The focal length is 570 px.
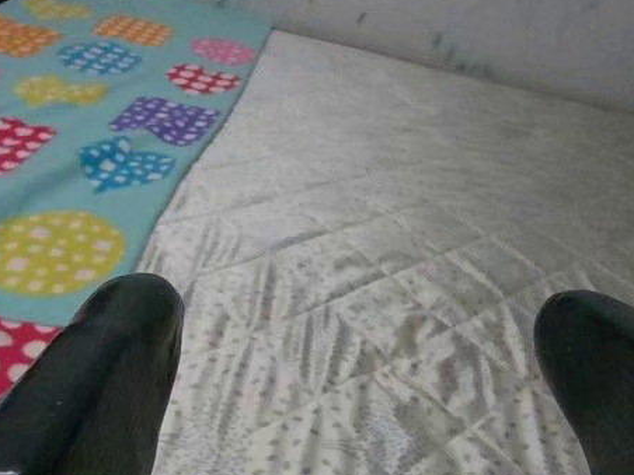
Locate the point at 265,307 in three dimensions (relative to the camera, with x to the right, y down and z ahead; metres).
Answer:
(-0.051, 0.070, 0.566)

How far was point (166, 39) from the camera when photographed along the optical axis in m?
1.080

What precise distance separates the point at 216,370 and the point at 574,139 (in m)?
0.934

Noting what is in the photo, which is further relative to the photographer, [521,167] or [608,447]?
[521,167]

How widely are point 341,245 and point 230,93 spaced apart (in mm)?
416

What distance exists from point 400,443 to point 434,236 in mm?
334

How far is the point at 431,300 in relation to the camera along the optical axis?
2.058ft

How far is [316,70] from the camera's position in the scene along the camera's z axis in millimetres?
1145

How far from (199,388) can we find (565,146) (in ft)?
2.942

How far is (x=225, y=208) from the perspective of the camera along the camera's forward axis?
0.694 meters

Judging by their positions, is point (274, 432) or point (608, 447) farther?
point (274, 432)

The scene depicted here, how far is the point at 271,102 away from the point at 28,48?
39.0 centimetres

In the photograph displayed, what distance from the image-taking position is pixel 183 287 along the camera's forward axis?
565 mm

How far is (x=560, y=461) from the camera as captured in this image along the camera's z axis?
47.6 centimetres

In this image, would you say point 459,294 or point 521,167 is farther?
point 521,167

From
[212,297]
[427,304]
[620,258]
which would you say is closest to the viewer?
[212,297]

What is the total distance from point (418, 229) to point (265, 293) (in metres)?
0.252

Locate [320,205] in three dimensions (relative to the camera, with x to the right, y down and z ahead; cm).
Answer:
(0.5, -4.1, 74.5)

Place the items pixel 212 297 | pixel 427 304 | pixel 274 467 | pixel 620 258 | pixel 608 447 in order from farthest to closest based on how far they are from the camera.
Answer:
pixel 620 258
pixel 427 304
pixel 212 297
pixel 274 467
pixel 608 447

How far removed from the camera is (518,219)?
0.817m

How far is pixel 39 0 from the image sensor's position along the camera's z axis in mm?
1092

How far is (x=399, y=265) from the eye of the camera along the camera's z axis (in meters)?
0.669

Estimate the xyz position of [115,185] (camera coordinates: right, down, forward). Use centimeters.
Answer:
(-23.5, -6.0, 67.6)
